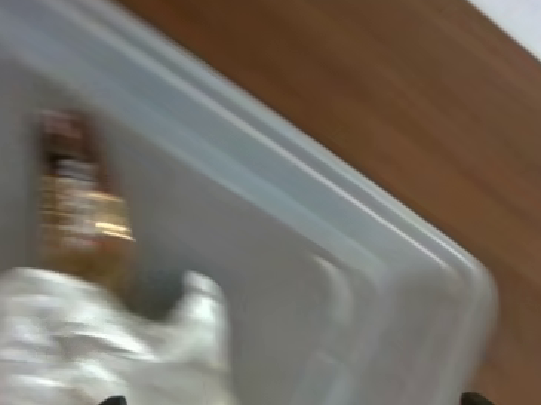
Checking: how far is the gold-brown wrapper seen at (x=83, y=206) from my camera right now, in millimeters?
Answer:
Estimated at 247mm.
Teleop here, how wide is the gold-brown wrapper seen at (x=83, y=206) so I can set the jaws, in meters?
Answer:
I'd say 0.042m.
